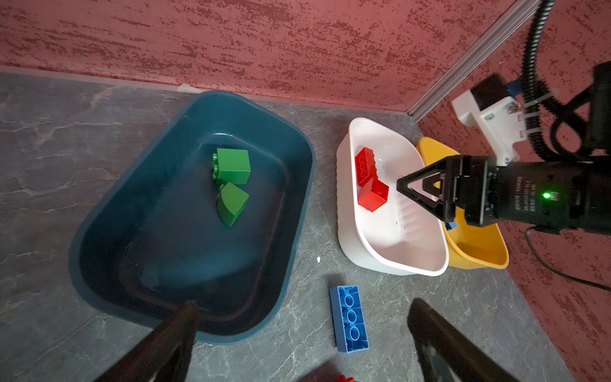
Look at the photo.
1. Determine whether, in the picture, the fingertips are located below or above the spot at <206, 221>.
Below.
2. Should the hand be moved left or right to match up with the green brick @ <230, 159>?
Left.
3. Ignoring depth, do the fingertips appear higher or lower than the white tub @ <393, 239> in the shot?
Lower.
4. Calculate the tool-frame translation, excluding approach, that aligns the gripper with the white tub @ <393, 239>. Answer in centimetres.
Right by 15.8 centimetres, then down by 14.8 centimetres.
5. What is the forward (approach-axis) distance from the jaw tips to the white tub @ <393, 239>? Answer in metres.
~0.229 metres.
